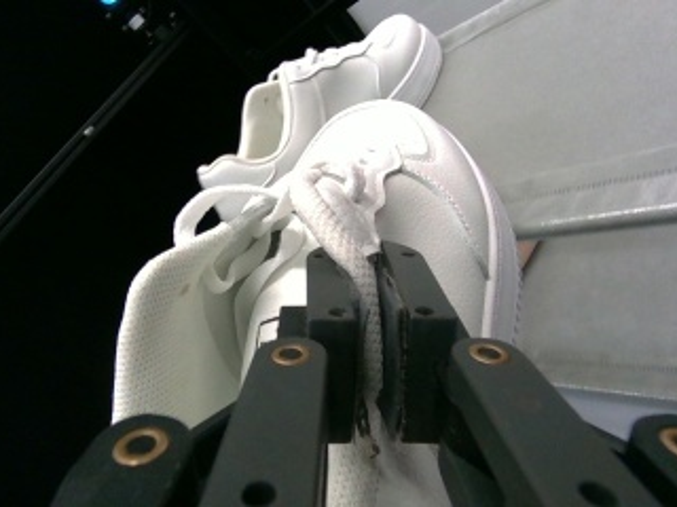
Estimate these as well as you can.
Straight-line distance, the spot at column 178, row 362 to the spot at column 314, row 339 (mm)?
69 mm
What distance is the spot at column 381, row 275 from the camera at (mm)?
96 mm
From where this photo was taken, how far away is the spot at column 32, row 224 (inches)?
42.6 in
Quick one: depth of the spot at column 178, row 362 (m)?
0.132 m
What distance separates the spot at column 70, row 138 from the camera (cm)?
114.6 cm
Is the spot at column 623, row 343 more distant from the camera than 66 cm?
no
